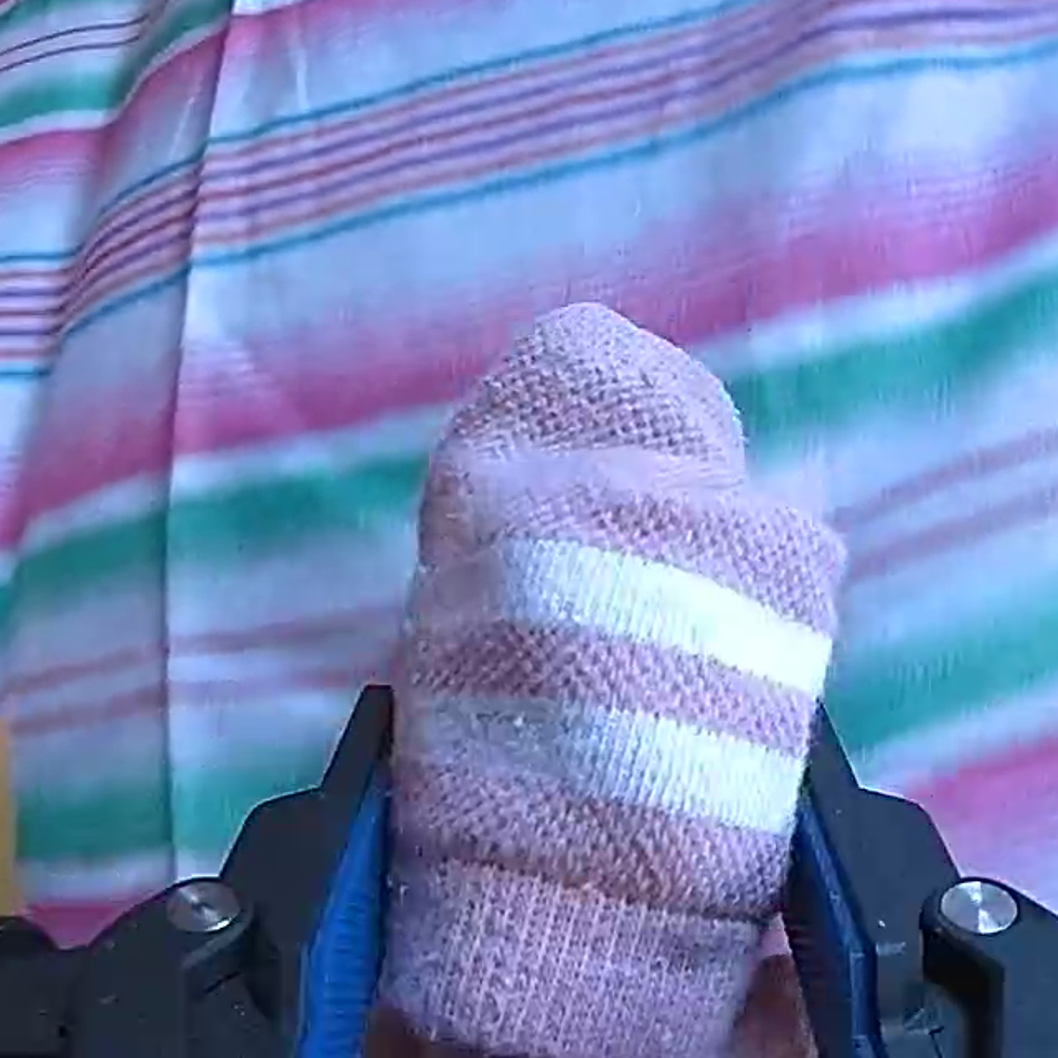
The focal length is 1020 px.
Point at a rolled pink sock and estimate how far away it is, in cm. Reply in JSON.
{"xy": [614, 697], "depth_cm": 9.0}
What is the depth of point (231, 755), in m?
0.14
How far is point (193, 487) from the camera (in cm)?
16.0
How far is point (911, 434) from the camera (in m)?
0.14
